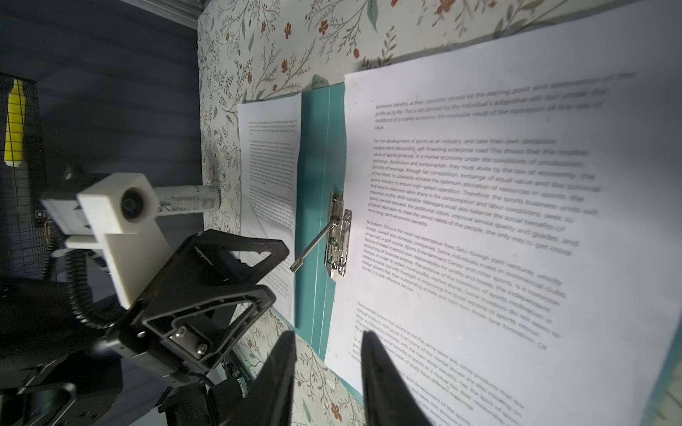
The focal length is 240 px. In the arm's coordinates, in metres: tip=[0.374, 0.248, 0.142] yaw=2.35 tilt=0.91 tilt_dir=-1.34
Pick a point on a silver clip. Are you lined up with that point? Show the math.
Silver clip: pixel (338, 236)
Where the gripper would land if it went straight down: (449, 273)
Offset right in the picture ≈ -0.114 m
Offset up in the picture ≈ 0.014 m
Picture right, in the arm's axes = (cos(yaw), sin(yaw)) = (cos(2.35), sin(2.35)) = (-0.703, 0.711)
Picture up, in the arm's axes = (-sin(yaw), cos(yaw)) = (-0.711, -0.703)
Move = offset right × picture right + offset up × picture up = -0.114 × (-0.703, 0.711) + 0.014 × (-0.711, -0.703) = (0.070, -0.091) m
Goal = tip + move = (0.374, 0.248) + (0.070, -0.091) = (0.444, 0.157) m
Distance to move = √(0.070² + (-0.091)²) = 0.115 m
Lined up (within 0.02 m)? 0.115 ≥ 0.02, so no
